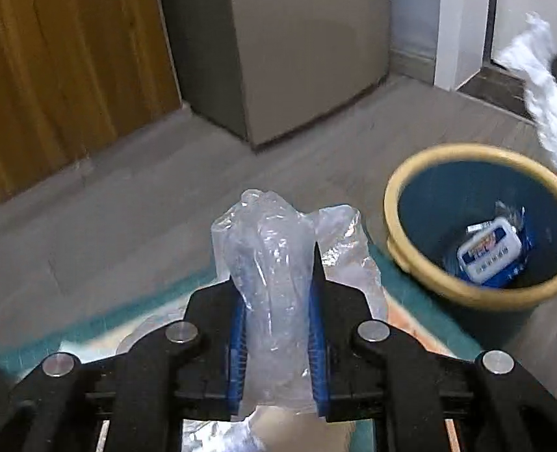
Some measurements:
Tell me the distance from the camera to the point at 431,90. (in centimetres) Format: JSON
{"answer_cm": 113.9}
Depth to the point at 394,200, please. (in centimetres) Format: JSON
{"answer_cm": 44.4}
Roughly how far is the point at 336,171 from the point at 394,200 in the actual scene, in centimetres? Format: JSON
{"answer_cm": 47.4}
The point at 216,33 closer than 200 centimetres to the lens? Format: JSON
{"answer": true}
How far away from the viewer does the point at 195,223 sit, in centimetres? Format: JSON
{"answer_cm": 82.6}
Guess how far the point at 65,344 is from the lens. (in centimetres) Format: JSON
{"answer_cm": 36.2}
